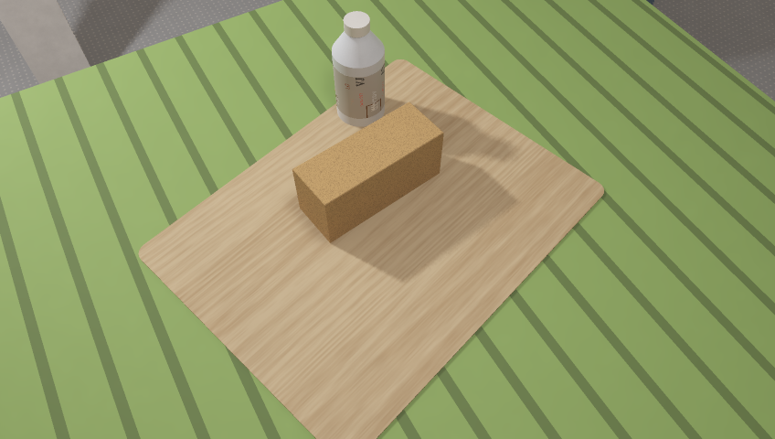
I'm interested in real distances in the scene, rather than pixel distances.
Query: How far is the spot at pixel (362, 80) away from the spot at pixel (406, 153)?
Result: 11.9 cm
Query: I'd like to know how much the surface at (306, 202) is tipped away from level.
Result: 90 degrees
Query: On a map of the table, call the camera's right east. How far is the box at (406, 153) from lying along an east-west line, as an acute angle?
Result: 38 degrees
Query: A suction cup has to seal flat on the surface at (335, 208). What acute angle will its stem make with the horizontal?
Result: 0 degrees
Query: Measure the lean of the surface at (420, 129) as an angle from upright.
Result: 90 degrees
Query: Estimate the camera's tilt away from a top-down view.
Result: 34 degrees
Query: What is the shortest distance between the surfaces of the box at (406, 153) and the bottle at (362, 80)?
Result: 5.3 cm
